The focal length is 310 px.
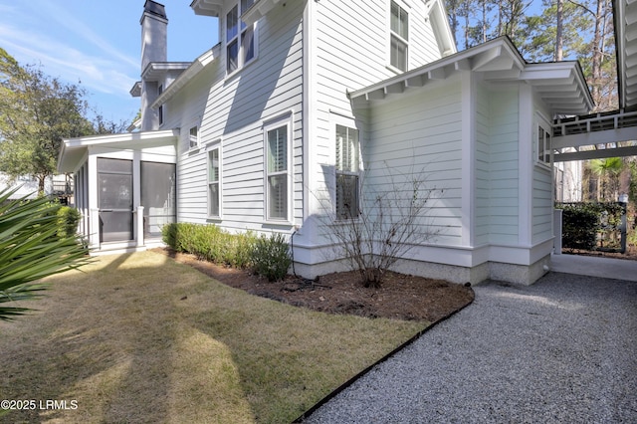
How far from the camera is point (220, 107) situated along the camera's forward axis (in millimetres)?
8086

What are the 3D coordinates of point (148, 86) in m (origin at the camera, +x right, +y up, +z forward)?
(-7.20, 5.34, 13.00)

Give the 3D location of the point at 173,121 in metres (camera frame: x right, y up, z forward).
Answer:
(-5.27, 3.28, 11.15)

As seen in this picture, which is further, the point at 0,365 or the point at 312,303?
the point at 312,303

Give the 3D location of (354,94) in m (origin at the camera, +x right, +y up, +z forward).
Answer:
(0.70, 2.29, 5.94)

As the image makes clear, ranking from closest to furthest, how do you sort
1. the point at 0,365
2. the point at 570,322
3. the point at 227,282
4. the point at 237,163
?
the point at 0,365, the point at 570,322, the point at 227,282, the point at 237,163

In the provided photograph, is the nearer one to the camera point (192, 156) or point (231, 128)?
point (231, 128)

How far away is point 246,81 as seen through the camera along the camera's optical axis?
7.02 m

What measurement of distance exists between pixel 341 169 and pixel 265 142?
1.73 m

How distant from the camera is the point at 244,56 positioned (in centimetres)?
718

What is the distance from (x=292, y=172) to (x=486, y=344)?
3.98 m

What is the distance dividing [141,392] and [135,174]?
28.1ft

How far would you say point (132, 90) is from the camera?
1574 centimetres

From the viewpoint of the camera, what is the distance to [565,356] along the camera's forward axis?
289cm

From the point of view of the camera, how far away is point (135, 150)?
946cm

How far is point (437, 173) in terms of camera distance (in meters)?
5.36

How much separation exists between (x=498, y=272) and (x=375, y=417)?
14.4 ft

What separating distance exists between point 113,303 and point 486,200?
6272 millimetres

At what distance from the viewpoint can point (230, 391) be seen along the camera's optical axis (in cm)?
233

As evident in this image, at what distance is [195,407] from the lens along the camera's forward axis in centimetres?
215

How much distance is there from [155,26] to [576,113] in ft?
49.8

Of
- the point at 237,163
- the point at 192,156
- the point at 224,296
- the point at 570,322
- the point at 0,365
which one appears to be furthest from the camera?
the point at 192,156
